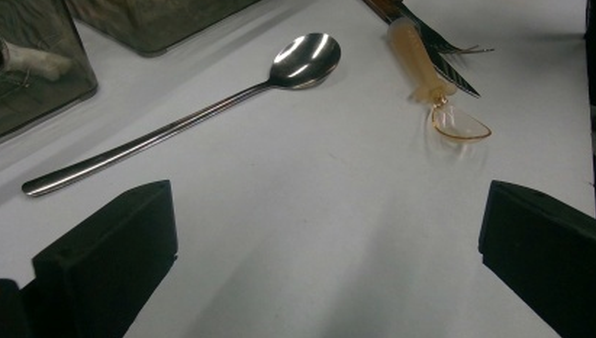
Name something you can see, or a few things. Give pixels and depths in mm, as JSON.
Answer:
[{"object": "long steel spoon", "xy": [179, 122], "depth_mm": 169}]

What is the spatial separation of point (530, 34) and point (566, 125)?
5.28 inches

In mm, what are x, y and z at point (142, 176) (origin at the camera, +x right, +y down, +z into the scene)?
(-73, 3, 147)

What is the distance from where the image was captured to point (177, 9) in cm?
19.7

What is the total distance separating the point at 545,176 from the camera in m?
0.180

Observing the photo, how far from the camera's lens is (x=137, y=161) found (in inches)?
5.95

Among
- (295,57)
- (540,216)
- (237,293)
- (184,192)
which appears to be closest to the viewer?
(540,216)

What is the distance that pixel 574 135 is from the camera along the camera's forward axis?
20.7 cm

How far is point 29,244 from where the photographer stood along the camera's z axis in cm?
12.1

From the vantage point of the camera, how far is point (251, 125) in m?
0.176

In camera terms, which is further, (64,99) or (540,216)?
(64,99)

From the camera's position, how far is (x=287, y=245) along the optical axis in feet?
0.442

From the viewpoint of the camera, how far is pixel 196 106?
18.0 centimetres

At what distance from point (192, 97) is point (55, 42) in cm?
6.6

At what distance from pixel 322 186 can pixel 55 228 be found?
0.377 ft

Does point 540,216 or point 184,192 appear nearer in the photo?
point 540,216

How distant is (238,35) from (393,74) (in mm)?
116

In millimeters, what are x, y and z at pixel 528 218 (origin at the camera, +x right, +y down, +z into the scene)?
(50, 11, 68)
